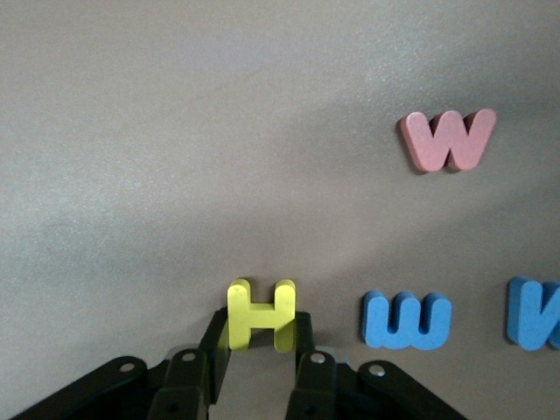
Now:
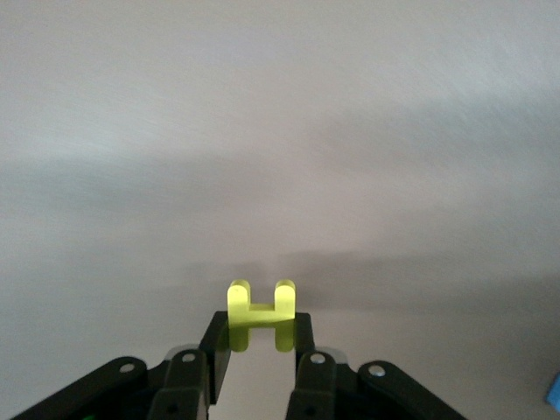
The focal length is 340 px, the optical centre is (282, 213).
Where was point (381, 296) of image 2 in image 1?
[104, 252]
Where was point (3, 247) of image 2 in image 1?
out of view
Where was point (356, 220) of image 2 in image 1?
[37, 162]
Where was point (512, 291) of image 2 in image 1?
[261, 204]
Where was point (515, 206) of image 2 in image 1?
[220, 92]
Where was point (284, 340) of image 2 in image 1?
moved
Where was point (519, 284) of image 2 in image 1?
[266, 193]
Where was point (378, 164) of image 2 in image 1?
[35, 83]
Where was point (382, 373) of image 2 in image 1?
on the gripper
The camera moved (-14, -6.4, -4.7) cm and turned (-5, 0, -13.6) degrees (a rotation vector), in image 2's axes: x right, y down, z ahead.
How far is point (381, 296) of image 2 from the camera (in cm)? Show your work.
Match in image 1: (104, 252)
Lens distortion: small
Corrected for the turn = (104, 252) rotated by (5, 0, 13.6) degrees = (103, 180)
Shift in x = 103 - 381 = -278 px
Pixels from centre = 103 - 282 = -179 px
Depth = (focal length * move right - pixels from centre * move ahead) / shift = (340 * (-14) - (-179) * (-4.7)) / (-278) = (-4760 - 841.3) / (-278) = -5601.3 / (-278) = 20.1 cm
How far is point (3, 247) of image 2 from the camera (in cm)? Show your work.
Match in image 1: out of view, so can't triangulate
Depth by eye ≈ 20.8 cm
